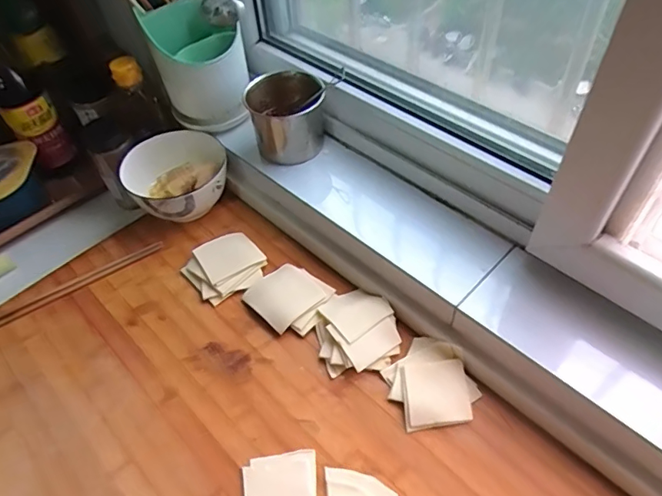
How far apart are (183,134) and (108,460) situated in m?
0.376

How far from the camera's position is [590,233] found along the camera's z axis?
420 mm

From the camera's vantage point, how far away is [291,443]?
1.477ft

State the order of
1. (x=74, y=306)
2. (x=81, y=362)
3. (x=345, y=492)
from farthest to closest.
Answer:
1. (x=74, y=306)
2. (x=81, y=362)
3. (x=345, y=492)

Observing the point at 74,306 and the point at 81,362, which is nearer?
the point at 81,362

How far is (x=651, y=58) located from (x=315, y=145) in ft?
1.266

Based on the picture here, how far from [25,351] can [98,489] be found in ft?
0.605

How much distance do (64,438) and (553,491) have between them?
1.462 feet

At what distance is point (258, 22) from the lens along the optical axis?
2.065 ft

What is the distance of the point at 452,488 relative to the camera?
1.385 feet

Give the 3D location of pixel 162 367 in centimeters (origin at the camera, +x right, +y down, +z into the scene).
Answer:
(-17.1, 12.1, 50.0)

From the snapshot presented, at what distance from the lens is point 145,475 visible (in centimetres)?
43.9

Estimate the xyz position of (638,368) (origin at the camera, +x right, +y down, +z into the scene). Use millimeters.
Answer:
(328, 128, 525)

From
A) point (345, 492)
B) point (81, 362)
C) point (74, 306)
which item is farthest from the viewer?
point (74, 306)

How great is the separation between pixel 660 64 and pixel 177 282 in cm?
49.5

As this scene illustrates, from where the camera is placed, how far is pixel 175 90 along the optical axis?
62.1cm

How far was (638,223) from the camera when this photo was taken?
0.469 m

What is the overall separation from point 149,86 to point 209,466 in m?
0.448

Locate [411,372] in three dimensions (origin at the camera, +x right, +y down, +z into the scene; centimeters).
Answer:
(7.9, 12.2, 48.0)

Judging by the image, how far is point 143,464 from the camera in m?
0.446

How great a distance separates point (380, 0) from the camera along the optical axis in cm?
74.7

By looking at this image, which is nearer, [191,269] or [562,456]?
[562,456]
